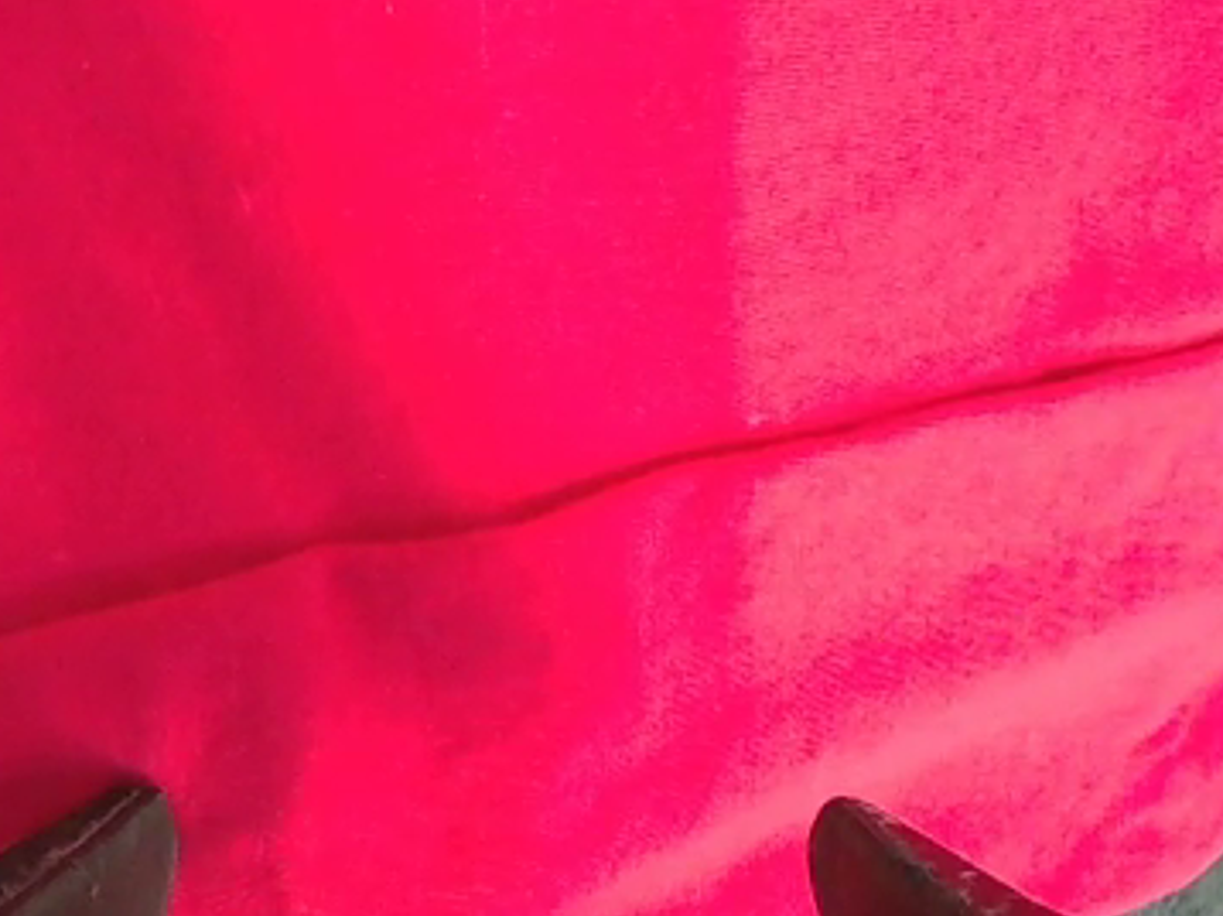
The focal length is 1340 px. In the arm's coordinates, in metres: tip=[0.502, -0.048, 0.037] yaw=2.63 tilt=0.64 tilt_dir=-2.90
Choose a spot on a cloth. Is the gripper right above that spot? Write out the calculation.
Cloth: pixel (497, 336)
Spot straight below the gripper: (445, 788)
Offset right in the picture ≈ 0.008 m
Offset up in the picture ≈ 0.051 m
Picture right, in the arm's axes = (cos(yaw), sin(yaw)) = (cos(2.63), sin(2.63)) = (-0.872, 0.490)
Picture up, in the arm's axes = (-sin(yaw), cos(yaw)) = (-0.490, -0.872)
Move = offset right × picture right + offset up × picture up = 0.008 × (-0.872, 0.490) + 0.051 × (-0.490, -0.872) = (-0.032, -0.041) m
New position = tip + move = (0.502, -0.048) + (-0.032, -0.041) = (0.470, -0.089) m
Length of the move = √((-0.032)² + (-0.041)²) = 0.052 m
Lined up (within 0.02 m)? 0.052 ≥ 0.02, so no
